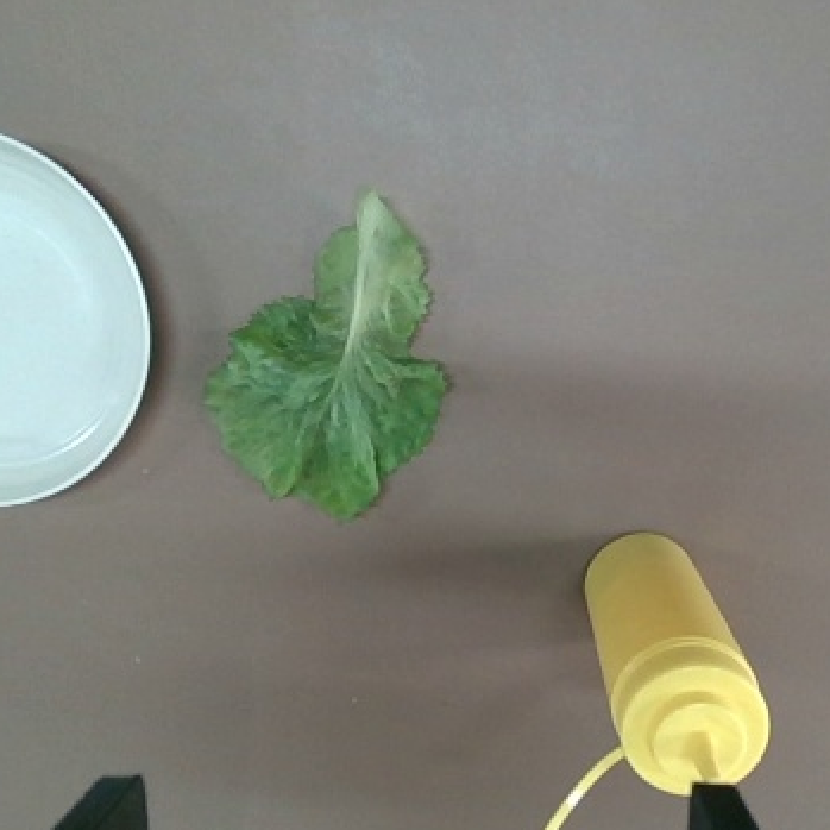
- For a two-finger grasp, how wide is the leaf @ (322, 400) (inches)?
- 5.7 in.
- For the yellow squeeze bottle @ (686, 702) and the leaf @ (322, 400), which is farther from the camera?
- The leaf.
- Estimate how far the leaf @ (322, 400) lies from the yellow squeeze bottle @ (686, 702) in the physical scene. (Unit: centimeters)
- 25.5 cm.
